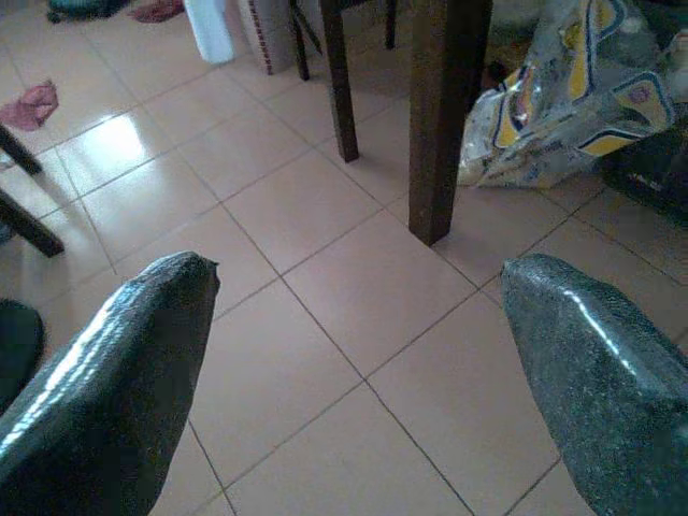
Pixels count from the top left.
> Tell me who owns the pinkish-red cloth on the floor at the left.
The photo can't show who owns that cloth.
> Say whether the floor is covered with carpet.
No, it's tiled.
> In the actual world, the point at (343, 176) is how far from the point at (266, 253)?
approx. 27.5 cm
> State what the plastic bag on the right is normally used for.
It is normally used for holding or carrying things.
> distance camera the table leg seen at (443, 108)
approx. 66.4 cm
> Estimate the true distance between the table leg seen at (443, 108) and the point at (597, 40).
approx. 36.7 cm
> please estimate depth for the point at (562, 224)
approx. 92.7 cm
